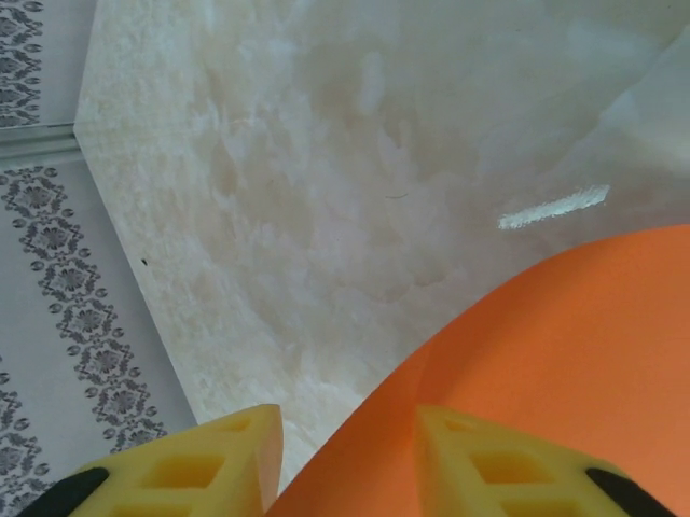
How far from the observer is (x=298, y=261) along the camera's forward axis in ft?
0.88

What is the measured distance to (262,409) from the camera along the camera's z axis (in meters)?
0.09

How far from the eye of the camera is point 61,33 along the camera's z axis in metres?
0.41

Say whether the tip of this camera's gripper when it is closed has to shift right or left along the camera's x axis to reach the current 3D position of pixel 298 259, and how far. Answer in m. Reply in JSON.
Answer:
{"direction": "left", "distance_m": 0.030}

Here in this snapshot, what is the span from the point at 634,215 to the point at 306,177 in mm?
157

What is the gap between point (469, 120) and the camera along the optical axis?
15.7cm

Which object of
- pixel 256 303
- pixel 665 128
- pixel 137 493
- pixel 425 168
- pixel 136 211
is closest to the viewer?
pixel 137 493

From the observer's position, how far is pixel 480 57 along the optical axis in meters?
0.15

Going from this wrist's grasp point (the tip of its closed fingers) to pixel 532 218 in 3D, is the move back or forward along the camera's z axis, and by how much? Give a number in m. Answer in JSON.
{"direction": "forward", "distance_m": 0.058}

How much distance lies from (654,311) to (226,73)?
24.9 cm

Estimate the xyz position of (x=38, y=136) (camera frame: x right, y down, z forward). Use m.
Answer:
(-0.392, -0.162, 0.535)

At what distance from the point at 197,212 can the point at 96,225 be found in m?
0.31

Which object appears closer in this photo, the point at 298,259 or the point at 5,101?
the point at 298,259

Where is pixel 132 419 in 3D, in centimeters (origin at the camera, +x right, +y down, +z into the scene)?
(-28.3, 20.8, 55.7)

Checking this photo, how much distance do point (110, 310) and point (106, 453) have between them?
183 millimetres

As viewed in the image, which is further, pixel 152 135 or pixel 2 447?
pixel 2 447

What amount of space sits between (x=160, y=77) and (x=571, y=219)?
31.4 cm

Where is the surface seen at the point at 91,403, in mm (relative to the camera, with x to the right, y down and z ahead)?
(-325, 179, 536)

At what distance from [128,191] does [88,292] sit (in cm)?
18.2

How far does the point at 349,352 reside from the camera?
25.9cm

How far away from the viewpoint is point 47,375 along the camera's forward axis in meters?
0.52

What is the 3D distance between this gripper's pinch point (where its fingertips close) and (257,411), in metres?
0.02

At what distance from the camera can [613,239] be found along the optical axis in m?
0.12

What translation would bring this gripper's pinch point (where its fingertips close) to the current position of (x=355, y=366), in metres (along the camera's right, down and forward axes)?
(0.005, 0.028, 0.167)

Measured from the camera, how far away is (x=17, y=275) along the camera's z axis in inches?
20.43

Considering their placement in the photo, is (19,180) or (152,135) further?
(19,180)

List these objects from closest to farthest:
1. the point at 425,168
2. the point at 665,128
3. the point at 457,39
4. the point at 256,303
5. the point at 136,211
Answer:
the point at 665,128
the point at 457,39
the point at 425,168
the point at 256,303
the point at 136,211
